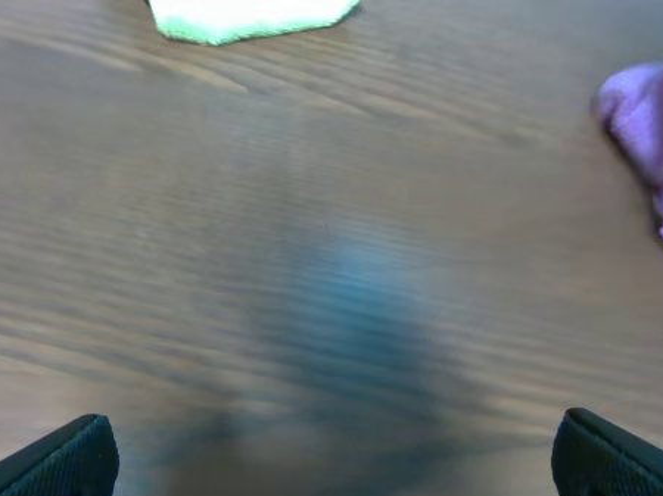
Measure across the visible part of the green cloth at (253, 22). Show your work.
True size ≈ 11.9 cm
Edge pixels: (156, 22), (335, 22)
Size in pixels = 335 − 156 = 179 px
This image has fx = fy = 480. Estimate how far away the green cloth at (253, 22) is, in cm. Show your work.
Distance = focal length × true size / size in pixels = 480 × 11.9 / 179 = 31.9 cm
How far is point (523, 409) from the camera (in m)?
0.209
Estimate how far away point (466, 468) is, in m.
0.191
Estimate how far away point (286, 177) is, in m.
0.254
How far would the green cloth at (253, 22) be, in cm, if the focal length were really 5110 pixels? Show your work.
Distance = focal length × true size / size in pixels = 5110 × 11.9 / 179 = 339.7 cm
